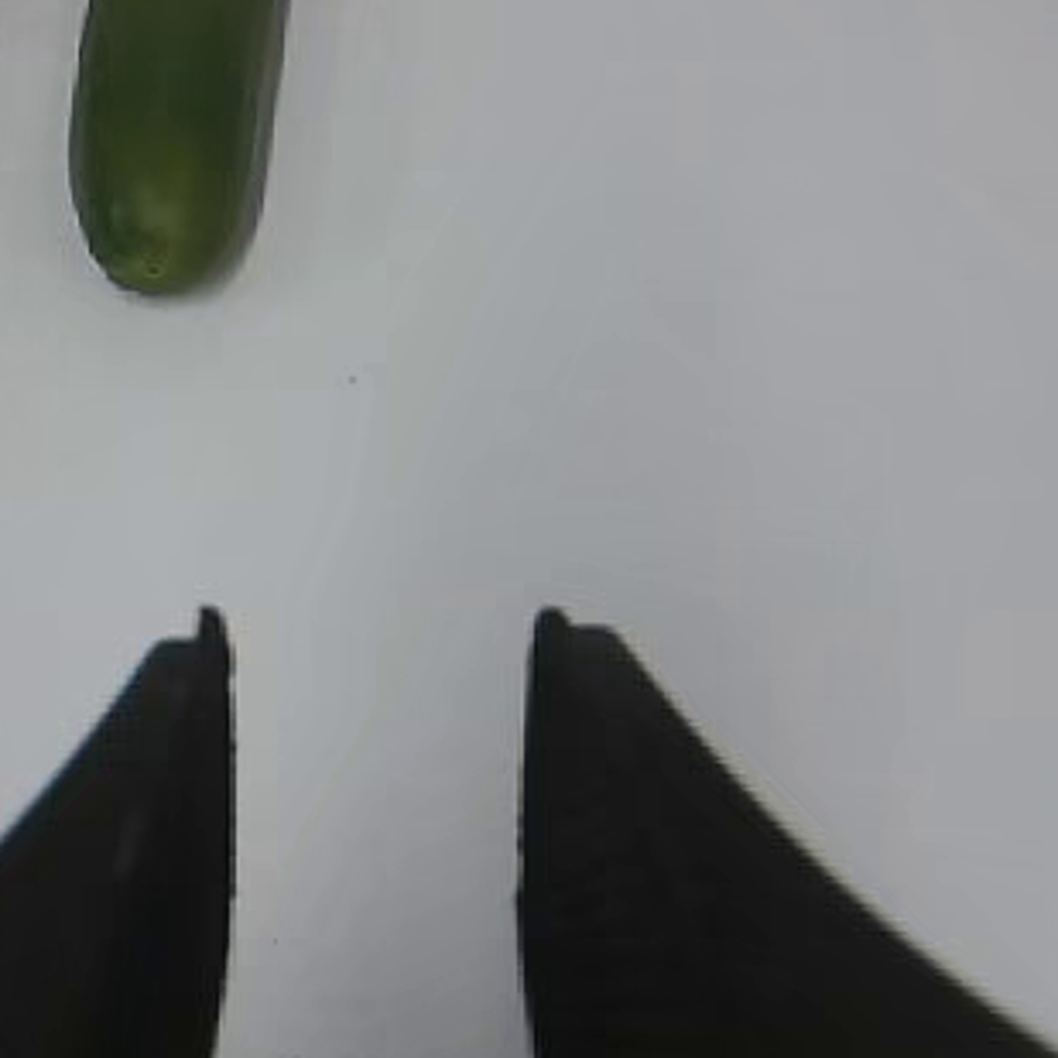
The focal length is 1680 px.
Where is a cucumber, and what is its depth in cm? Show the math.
Location: (186, 32)
Endpoints: (82, 23), (282, 51)
Span in the image = sqrt((282 - 82)^2 + (51 - 23)^2) = 202 px
Physical span ≈ 5.4 cm
Distance = focal length * physical span / span in the image = 1680 * 5.4 / 202 = 44.9 cm
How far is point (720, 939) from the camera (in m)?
0.080
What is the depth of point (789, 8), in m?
0.488
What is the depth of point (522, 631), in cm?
37.1
